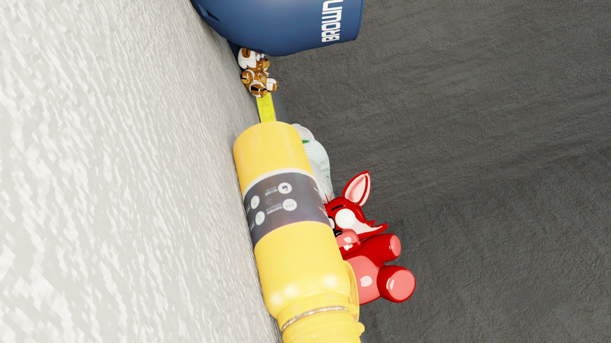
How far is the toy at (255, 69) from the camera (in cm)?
83.4
